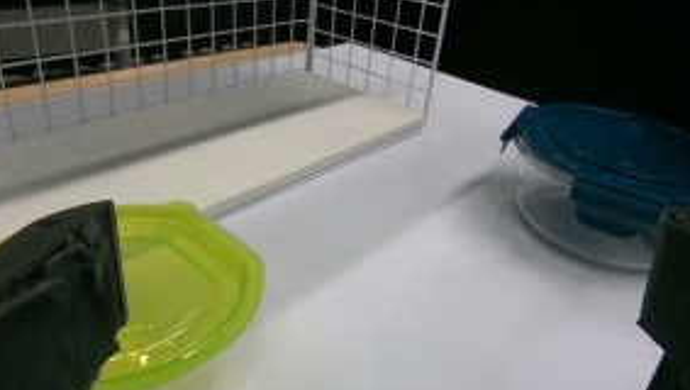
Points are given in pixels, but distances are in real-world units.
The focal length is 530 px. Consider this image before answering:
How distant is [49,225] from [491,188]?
381 mm

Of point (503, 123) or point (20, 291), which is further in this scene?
point (503, 123)

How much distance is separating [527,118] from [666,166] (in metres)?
0.092

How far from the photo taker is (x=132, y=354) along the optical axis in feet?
0.540

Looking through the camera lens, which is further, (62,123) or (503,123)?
(503,123)

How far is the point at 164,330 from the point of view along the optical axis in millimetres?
176

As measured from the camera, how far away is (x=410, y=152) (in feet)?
1.536

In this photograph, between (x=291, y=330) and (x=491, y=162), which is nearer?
(x=291, y=330)

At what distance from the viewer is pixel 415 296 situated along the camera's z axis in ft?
0.988

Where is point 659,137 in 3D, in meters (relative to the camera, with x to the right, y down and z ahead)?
(0.215, -0.039, 0.366)

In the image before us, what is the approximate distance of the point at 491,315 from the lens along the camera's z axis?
0.294 metres

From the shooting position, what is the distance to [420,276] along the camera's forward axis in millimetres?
317

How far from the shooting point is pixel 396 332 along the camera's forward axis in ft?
0.898

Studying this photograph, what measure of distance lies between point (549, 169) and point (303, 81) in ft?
0.984

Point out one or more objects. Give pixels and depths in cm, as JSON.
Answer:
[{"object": "yellow-green-lidded container", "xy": [164, 315], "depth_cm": 18.3}, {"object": "blue-lidded container", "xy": [627, 179], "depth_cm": 31.7}]

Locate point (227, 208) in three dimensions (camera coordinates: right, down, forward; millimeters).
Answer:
(-76, 9, 344)

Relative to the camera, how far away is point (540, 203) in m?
0.409

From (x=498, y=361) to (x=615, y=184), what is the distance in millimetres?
130
